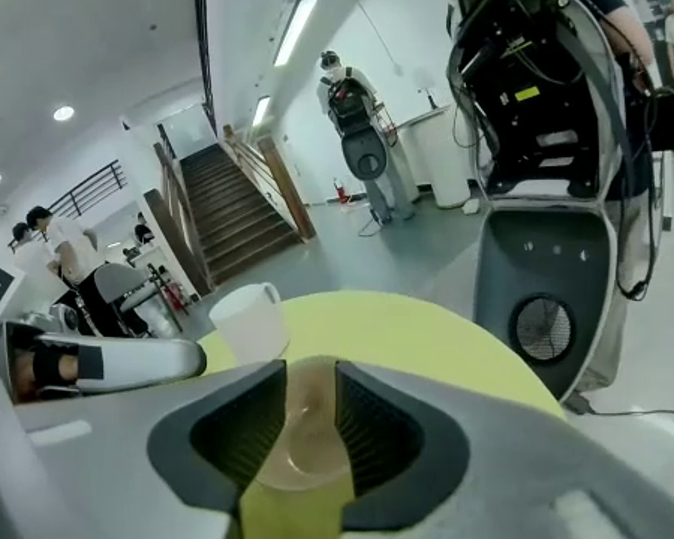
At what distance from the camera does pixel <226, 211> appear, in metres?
The depth is 3.026 metres.

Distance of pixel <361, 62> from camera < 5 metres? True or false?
True

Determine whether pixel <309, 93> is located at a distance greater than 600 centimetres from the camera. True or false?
False

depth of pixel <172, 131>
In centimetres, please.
457.3 centimetres or so.

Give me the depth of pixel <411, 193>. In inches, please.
Pixel <411, 193> sits about 81.0 inches away.

